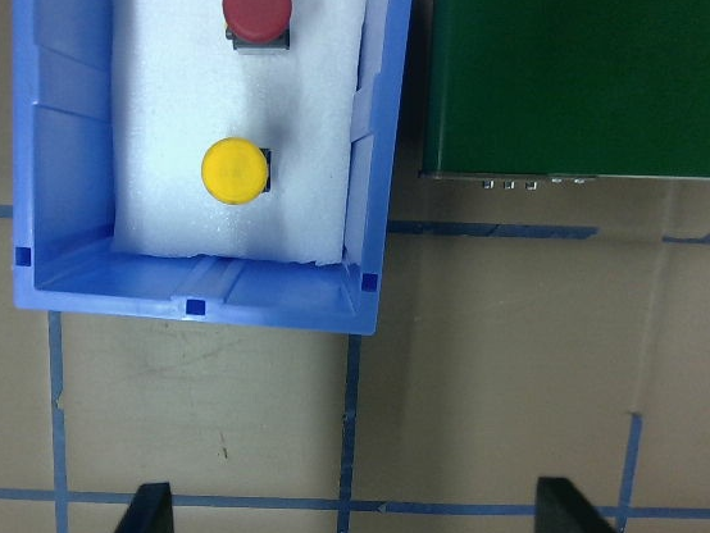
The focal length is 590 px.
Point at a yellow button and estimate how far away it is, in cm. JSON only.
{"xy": [236, 168], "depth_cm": 34.0}
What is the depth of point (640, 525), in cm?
51.5
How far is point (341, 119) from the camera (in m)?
0.410
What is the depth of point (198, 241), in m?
0.426
